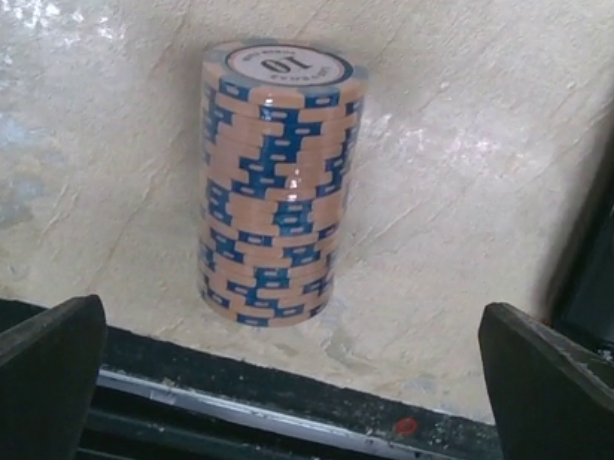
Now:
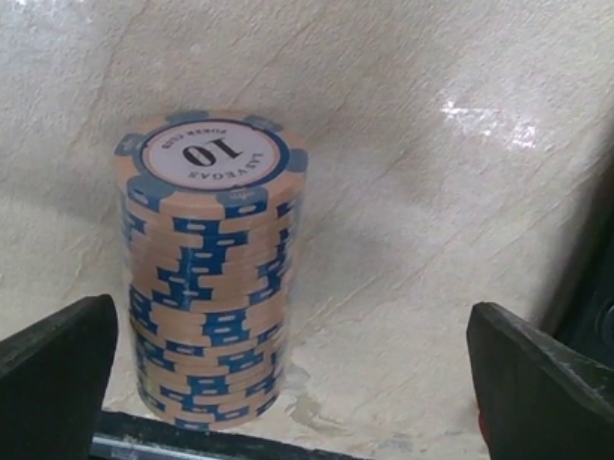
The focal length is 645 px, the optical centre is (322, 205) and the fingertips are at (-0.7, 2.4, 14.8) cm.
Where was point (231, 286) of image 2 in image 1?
[302, 176]
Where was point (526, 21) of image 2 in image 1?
out of view
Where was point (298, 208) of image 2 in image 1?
[359, 115]
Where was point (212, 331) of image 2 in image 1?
[281, 220]
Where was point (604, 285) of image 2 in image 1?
out of view
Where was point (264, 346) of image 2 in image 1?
[322, 243]
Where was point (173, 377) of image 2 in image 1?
[241, 269]
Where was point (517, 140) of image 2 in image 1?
[544, 77]
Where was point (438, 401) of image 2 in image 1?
[463, 339]
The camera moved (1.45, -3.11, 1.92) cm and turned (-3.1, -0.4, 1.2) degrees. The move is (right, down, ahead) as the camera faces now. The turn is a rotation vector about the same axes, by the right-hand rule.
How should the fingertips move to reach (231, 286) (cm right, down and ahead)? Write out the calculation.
Match in image 1: (302, 176)
Lens distortion: small
With the camera's turn undone = (302, 176) rotated by (3.1, 0.4, -1.2) degrees = (305, 141)
Disparity in y = 141 - 286 = -145 px
Pixels from centre = 141 - 205 = -64 px
Depth = (focal length * move down - pixels from centre * move ahead) / disparity = (645 * (-3.11) - (-64) * 1.92) / (-145) = (-2005.95 - (-122.88)) / (-145) = -1883.07 / (-145) = 13.0 cm
Right of the camera = (x - centre x) * depth / focal length = (231 - 322) * 13.0 / 645 = -1.8 cm
Down from the camera = (y - centre y) * depth / focal length = (286 - 205) * 13.0 / 645 = 1.6 cm
Offset = (right, down, depth) - fingertips = (-1.8, 1.6, 13.0) - (-0.7, 2.4, 14.8) = (-1.1, -0.8, -1.8) cm
Between the fingers? no
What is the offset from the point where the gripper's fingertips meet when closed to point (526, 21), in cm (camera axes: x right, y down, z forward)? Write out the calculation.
Match in image 1: out of view, so can't triangulate
Depth by eye: about 14.2 cm
Right of the camera = (x - centre x) * depth / focal length = (526 - 322) * 14.2 / 645 = 4.5 cm
Down from the camera = (y - centre y) * depth / focal length = (21 - 205) * 14.2 / 645 = -4.1 cm
Offset = (right, down, depth) - fingertips = (4.5, -4.1, 14.2) - (-0.7, 2.4, 14.8) = (5.2, -6.5, -0.6) cm
Between the fingers? no
